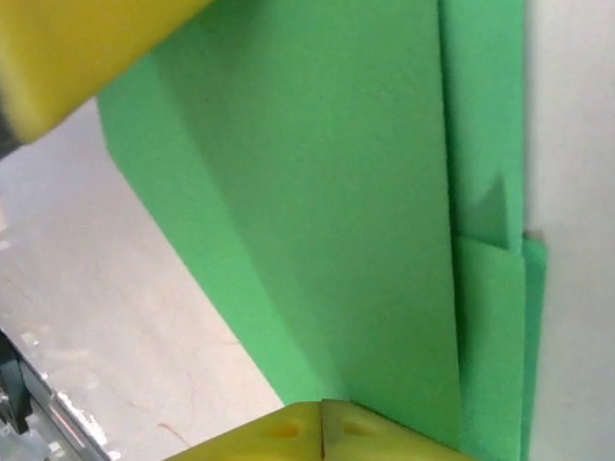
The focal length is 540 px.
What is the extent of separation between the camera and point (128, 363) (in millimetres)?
170

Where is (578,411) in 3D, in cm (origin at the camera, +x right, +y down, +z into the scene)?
(3.3, 2.2, 6.4)

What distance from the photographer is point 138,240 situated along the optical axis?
0.440 ft

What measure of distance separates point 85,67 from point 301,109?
0.098 feet

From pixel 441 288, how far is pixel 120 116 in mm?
82

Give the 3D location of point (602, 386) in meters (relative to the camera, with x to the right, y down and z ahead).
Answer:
(0.034, 0.018, 0.061)

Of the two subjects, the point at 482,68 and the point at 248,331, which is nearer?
the point at 482,68

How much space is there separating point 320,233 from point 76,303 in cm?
13.5

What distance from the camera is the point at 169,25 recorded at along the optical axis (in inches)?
2.54

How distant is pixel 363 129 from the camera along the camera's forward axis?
7.0 centimetres

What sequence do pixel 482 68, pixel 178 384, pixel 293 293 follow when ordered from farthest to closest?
pixel 178 384 → pixel 293 293 → pixel 482 68

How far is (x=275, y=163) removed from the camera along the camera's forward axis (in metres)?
0.09

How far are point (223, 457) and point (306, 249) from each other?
0.108ft

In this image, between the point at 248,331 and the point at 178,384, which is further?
the point at 178,384

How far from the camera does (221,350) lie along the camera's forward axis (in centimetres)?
12.4

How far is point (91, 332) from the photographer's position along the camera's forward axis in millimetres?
186

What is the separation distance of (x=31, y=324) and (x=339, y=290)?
0.687 ft

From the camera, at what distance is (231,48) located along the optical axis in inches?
3.27

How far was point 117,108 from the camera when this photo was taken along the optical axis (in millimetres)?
116

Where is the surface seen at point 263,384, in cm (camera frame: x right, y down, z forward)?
(-1.0, 3.3, 11.6)

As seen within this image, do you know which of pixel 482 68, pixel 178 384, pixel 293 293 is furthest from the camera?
pixel 178 384
